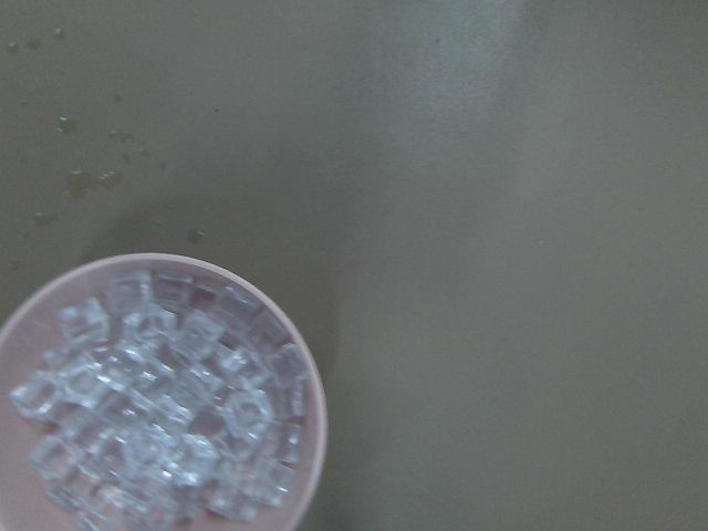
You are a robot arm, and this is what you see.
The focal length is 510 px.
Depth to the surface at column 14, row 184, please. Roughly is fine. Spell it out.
Three hundred seventy-nine millimetres.
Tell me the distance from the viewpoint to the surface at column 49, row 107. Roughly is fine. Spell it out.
Three hundred eighty millimetres.
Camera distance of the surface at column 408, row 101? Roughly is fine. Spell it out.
Three hundred eighty-one millimetres.
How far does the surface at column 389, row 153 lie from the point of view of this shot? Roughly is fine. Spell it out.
Three hundred eighty-one millimetres.
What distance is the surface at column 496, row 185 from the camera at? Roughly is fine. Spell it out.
Three hundred eighty-one millimetres.
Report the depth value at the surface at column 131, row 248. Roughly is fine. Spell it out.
Three hundred seventy-nine millimetres.
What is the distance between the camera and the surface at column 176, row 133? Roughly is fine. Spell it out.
Three hundred eighty millimetres.
